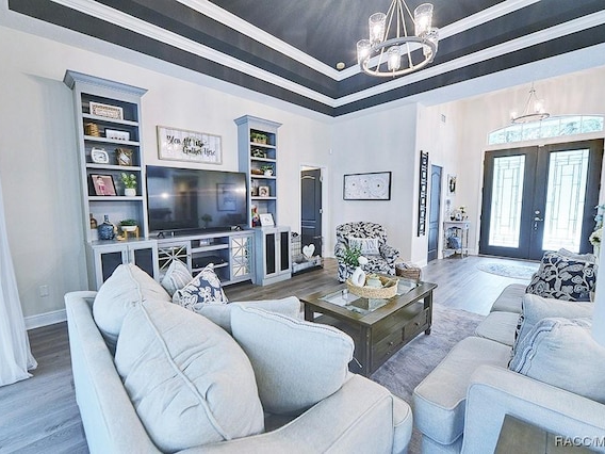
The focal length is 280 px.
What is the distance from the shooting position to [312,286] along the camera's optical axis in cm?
428

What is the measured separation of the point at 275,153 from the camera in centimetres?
474

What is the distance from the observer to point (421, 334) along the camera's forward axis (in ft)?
9.14

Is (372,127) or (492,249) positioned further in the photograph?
(492,249)

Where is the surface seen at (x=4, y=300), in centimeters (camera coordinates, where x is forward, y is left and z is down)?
(194, 215, 53)

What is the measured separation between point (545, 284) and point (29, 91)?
16.0 feet

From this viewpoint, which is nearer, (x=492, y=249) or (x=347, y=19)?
(x=347, y=19)

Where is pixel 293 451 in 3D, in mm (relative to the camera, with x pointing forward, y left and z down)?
(713, 25, 571)

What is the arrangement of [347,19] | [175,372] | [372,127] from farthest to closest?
1. [372,127]
2. [347,19]
3. [175,372]

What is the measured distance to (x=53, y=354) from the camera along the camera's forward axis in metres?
2.32

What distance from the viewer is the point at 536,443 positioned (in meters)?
0.82

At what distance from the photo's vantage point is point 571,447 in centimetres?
81

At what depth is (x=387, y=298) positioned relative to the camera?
240 centimetres

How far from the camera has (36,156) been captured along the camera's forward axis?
2760 millimetres

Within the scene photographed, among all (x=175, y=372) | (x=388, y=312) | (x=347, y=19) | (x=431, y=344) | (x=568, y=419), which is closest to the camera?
(x=175, y=372)

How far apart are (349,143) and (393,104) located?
1.17 metres

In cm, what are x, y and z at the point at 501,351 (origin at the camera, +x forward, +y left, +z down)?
(163, -112, 70)

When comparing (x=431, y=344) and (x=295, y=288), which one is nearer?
(x=431, y=344)

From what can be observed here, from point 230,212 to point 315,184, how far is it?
8.57 feet

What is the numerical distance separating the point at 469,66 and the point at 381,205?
252cm

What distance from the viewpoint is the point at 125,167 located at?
3111 mm

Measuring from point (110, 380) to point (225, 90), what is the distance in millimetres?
4224

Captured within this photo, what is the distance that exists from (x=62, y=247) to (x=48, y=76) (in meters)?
1.78
